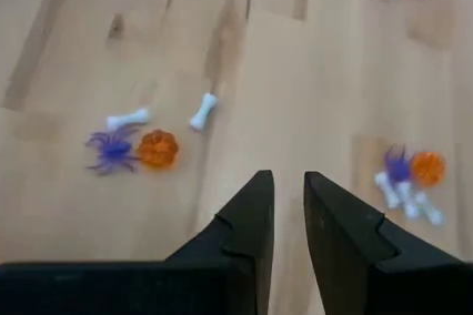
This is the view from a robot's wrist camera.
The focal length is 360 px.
In this image, the purple spider at 110,142 sits on the gripper's left.
